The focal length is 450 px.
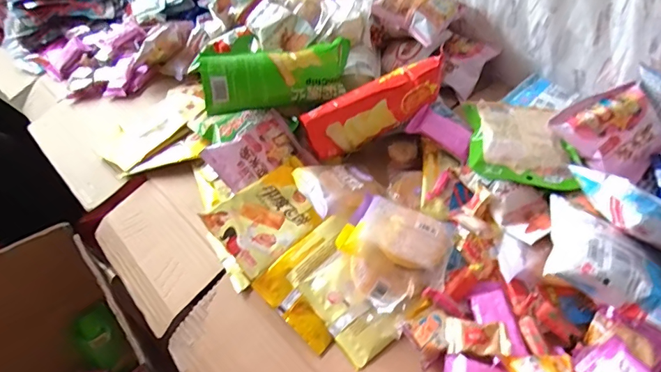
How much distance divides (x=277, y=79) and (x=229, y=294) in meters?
0.281

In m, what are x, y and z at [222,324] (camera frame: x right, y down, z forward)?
(-0.121, 0.155, 0.502)

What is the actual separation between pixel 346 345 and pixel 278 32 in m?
0.451

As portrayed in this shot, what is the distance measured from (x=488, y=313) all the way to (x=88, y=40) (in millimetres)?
956

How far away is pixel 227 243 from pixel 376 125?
0.241 meters

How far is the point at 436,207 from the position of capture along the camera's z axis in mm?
542

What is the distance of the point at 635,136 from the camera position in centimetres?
51.1

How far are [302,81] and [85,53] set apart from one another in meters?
0.569

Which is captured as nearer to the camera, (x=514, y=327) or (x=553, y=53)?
(x=514, y=327)

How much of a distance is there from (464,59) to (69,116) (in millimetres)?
727

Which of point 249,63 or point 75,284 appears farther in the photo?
point 75,284

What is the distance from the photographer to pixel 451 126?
58.7cm

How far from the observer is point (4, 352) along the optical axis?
0.757 m

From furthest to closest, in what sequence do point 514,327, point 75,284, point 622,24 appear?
1. point 75,284
2. point 622,24
3. point 514,327

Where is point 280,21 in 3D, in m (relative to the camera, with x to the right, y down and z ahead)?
(-0.073, -0.241, 0.656)

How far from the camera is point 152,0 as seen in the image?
1065 millimetres

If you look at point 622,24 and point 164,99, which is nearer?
point 622,24

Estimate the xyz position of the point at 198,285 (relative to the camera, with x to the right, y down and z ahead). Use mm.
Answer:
(-157, 118, 533)

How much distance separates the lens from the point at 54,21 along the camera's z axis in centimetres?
102.2

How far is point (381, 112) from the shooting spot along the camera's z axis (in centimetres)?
57.8

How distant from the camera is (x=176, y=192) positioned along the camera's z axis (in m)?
0.641

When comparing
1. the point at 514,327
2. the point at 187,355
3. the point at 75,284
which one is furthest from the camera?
the point at 75,284

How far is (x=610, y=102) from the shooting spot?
519 millimetres
